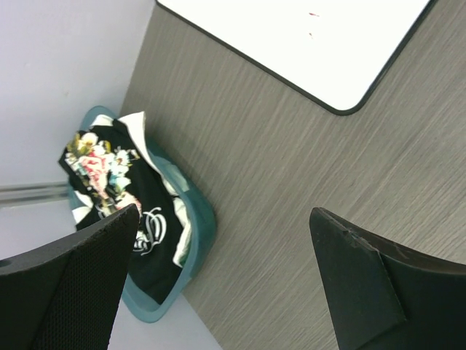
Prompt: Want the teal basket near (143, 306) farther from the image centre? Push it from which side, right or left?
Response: right

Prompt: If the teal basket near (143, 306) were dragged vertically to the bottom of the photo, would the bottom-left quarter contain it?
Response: yes

